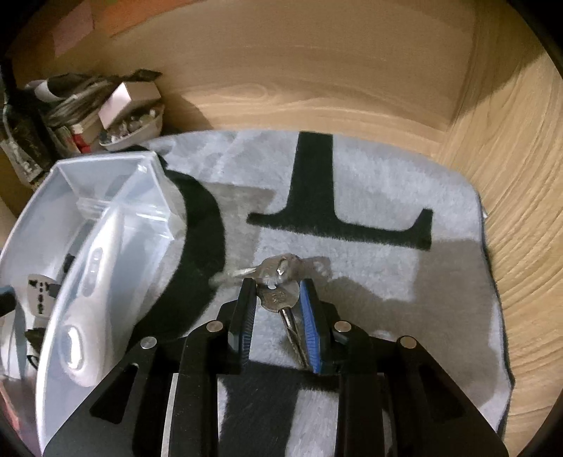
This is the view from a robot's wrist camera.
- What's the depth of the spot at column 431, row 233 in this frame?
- around 16.5 cm
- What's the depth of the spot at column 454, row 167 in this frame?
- around 20.9 cm
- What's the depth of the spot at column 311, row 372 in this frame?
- around 11.2 cm
